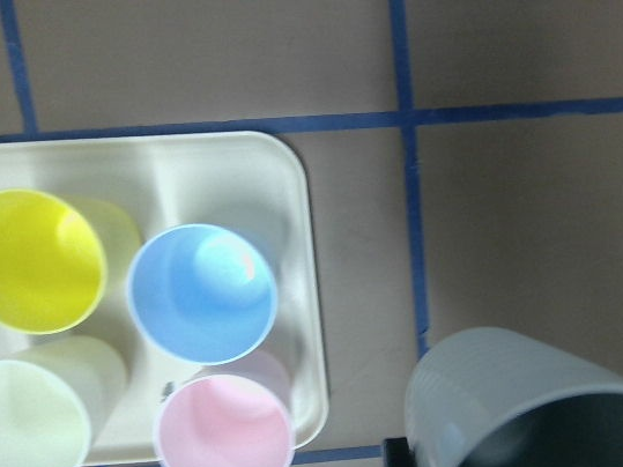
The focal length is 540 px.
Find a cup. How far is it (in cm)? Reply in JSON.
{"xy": [66, 247], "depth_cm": 32.4}
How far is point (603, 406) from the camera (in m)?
0.176
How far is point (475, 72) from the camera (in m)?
0.347
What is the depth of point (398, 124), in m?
0.351
